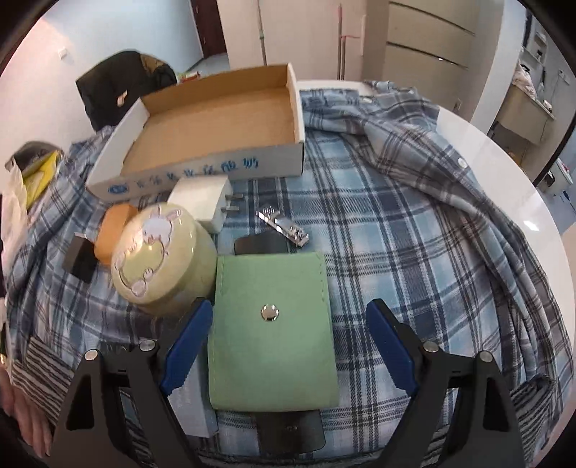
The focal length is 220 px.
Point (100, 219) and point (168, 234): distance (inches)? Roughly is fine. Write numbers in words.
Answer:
six inches
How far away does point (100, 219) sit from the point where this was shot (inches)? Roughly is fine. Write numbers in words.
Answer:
seven inches
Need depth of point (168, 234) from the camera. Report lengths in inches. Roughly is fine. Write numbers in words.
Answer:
five inches
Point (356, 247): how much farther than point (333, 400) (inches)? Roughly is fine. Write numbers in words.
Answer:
three inches
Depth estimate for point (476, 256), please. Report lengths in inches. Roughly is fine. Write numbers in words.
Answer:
five inches
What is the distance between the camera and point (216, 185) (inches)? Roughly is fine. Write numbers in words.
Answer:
seven inches
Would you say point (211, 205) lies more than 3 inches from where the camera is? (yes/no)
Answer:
yes
